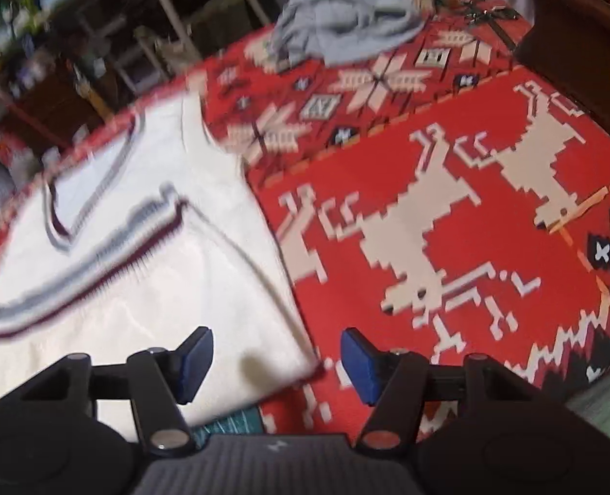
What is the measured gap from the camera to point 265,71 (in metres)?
0.390

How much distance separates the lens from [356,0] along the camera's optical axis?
1.120ft

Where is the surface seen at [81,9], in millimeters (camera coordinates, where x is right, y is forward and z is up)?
(-1143, 1313, 1267)

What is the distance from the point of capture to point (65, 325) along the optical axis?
0.266m

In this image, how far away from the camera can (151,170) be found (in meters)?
0.343

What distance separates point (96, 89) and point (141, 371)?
73.81 inches

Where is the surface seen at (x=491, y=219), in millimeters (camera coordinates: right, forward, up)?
(117, 205, 18)

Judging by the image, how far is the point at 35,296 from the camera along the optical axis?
30.8 cm

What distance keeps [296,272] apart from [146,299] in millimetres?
114

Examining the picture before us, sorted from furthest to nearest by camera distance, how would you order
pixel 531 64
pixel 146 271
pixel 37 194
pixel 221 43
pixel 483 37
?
pixel 221 43 → pixel 483 37 → pixel 531 64 → pixel 37 194 → pixel 146 271

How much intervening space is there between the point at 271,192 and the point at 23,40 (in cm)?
188.9

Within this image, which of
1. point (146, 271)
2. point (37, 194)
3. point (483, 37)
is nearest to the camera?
point (146, 271)

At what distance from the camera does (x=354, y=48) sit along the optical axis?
1.118 ft

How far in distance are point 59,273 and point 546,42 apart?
2.809ft

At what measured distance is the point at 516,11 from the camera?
71.6 cm

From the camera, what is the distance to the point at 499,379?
0.076 metres

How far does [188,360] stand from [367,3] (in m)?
0.411

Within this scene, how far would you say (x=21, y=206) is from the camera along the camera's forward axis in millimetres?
473

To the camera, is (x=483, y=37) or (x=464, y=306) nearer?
(x=464, y=306)

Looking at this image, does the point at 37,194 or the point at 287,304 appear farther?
the point at 37,194

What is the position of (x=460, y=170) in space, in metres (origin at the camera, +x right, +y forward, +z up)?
(0.109, 0.231, 0.053)

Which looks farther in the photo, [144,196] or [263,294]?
[144,196]

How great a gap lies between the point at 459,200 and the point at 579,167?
0.100m
